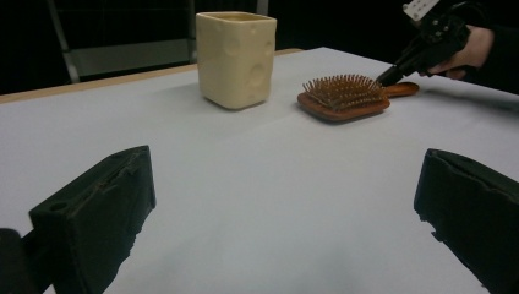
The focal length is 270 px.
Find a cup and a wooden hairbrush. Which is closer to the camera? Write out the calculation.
Cup: at (235, 33), depth ≈ 30.1 cm
Wooden hairbrush: at (343, 97), depth ≈ 34.8 cm
Compare the depths: 30.1 < 34.8
Answer: cup
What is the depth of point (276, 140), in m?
0.30
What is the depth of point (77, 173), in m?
0.23
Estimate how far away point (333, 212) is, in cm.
21.2
